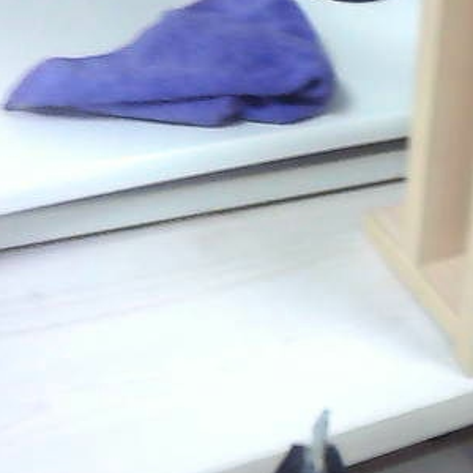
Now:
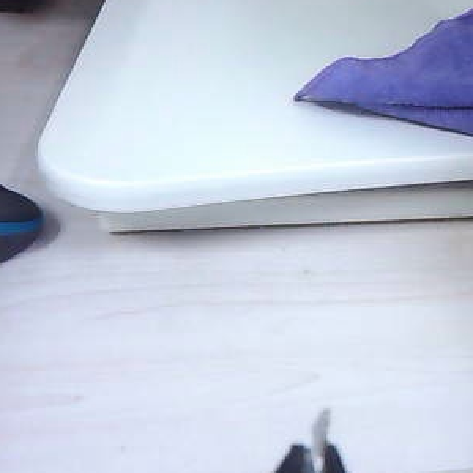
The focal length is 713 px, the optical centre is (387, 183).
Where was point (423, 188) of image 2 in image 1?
[161, 187]
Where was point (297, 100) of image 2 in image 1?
[5, 109]
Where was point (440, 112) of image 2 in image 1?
[166, 106]
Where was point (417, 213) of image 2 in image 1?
[160, 214]
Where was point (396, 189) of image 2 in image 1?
[131, 193]
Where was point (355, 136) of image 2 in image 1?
[75, 142]
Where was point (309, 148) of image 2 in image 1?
[20, 162]
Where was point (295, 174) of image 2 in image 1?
[3, 192]
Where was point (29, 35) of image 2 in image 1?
out of view
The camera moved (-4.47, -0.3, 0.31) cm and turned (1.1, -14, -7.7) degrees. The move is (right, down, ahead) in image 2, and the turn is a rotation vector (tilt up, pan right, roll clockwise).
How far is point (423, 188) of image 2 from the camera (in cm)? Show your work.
Match in image 1: (161, 187)
Lens distortion: small
Without the rotation = (161, 187) rotated by (-1.1, 14, 7.7) degrees = (342, 183)
Disparity in x = 342 - 423 = -81 px
Pixels from centre = 342 - 387 = -45 px
Depth = (focal length × move right - pixels from centre × move ahead) / disparity = (713 × (-4.47) - (-45) × 0.31) / (-81) = (-3187.11 - (-13.95)) / (-81) = -3173.16 / (-81) = 39.2 cm
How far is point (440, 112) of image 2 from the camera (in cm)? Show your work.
Match in image 1: (166, 106)
Lens distortion: small
Without the rotation = (166, 106) rotated by (-1.1, 14, 7.7) degrees = (357, 107)
Disparity in x = 357 - 440 = -83 px
Pixels from centre = 357 - 387 = -30 px
Depth = (focal length × move right - pixels from centre × move ahead) / disparity = (713 × (-4.47) - (-30) × 0.31) / (-83) = (-3187.11 - (-9.3)) / (-83) = -3177.81 / (-83) = 38.3 cm
